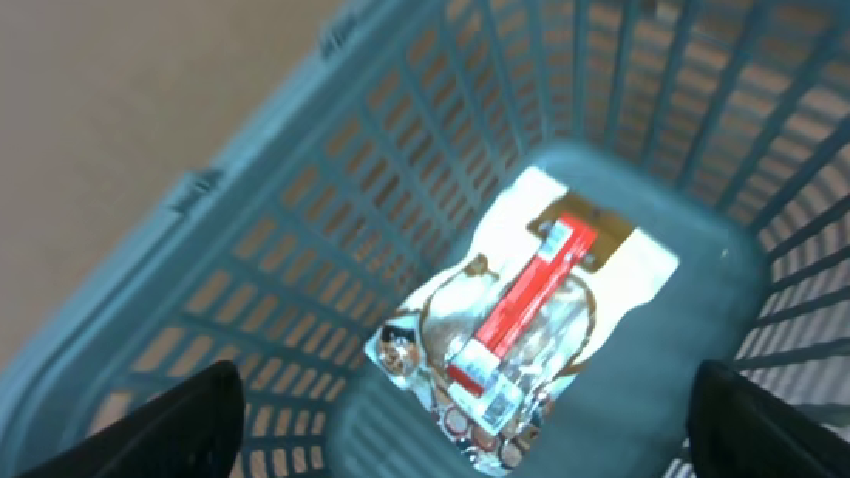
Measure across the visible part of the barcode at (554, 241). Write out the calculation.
Real size ≈ 3.6 cm
Opposite edges: (546, 260), (564, 223)
Size in pixels = √((564 - 546)² + (260 - 223)²) = 41 px
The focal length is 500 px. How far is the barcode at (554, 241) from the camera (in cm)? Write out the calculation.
Distance = focal length · real size / size in pixels = 500 · 3.6 / 41 = 43.9 cm
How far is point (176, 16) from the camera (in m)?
0.293
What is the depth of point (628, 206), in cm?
44.1
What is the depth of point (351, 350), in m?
0.400
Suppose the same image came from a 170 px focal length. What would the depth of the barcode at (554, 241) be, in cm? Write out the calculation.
Distance = focal length · real size / size in pixels = 170 · 3.6 / 41 = 14.9 cm
